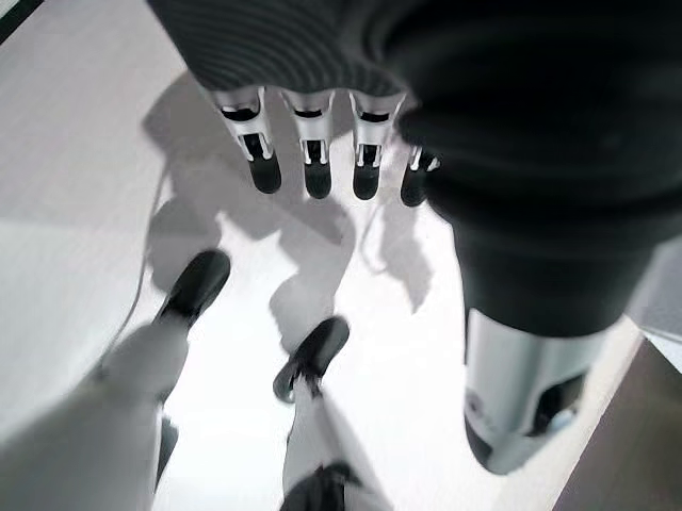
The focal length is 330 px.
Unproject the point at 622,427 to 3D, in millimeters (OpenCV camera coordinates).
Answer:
(775, 395, 893)

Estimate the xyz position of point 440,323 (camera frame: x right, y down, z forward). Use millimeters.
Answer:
(226, 90, 706)

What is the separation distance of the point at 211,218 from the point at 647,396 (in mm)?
1218

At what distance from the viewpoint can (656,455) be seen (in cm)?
94.2

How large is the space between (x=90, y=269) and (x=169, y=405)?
9.91 inches

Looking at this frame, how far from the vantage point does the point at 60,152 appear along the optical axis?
0.491 metres

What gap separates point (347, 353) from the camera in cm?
64.8

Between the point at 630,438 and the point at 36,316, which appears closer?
the point at 36,316

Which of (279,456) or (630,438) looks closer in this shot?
(279,456)

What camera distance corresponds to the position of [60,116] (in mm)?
487

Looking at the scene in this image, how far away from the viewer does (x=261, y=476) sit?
0.617 metres

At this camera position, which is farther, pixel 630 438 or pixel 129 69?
pixel 630 438

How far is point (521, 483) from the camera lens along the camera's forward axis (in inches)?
31.78

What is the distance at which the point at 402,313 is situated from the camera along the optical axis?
0.678 meters

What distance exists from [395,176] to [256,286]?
13.64 inches

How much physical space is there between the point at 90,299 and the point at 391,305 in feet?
1.712

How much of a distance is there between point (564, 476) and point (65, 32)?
1.357 metres

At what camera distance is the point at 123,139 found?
51.5 centimetres

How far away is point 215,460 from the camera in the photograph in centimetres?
58.5

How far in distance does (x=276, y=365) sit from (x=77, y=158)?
453 millimetres

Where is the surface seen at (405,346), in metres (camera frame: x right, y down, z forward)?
(0.146, 0.137, 0.686)
